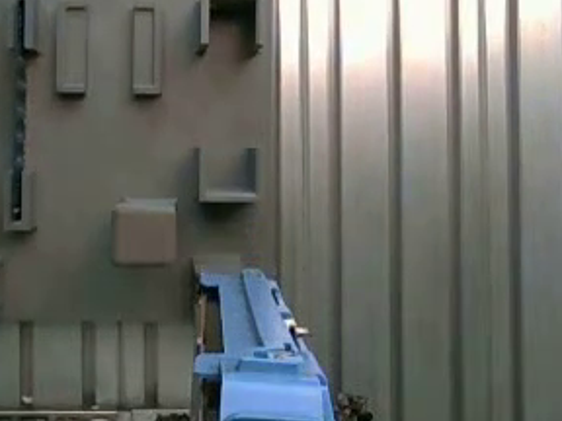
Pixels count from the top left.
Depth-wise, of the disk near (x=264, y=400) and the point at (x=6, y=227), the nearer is the disk near (x=264, y=400).
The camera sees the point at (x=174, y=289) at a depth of 493 millimeters.
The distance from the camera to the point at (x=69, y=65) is 464 millimeters.
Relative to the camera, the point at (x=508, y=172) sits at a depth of 524 millimeters.
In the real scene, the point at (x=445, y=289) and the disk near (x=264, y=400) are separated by 410 millimeters, point to point.
